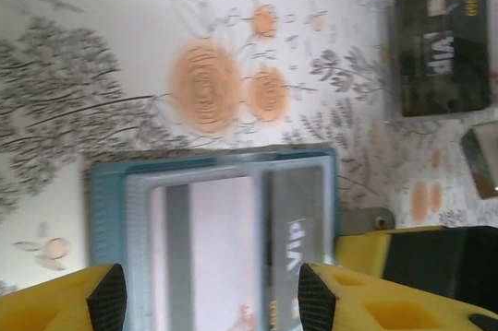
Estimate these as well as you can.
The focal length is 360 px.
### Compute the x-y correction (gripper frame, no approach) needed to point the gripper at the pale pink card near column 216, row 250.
0.3 centimetres right, 3.5 centimetres down

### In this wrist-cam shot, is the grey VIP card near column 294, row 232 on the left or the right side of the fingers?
right

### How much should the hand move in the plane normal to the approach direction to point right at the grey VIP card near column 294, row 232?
4.5 centimetres right, 5.1 centimetres down

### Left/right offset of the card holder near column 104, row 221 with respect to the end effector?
3.9 centimetres left

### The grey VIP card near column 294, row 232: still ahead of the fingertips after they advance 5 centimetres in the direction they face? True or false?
true

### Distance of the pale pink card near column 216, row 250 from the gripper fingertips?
6.2 centimetres

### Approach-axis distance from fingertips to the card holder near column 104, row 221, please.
3.9 centimetres

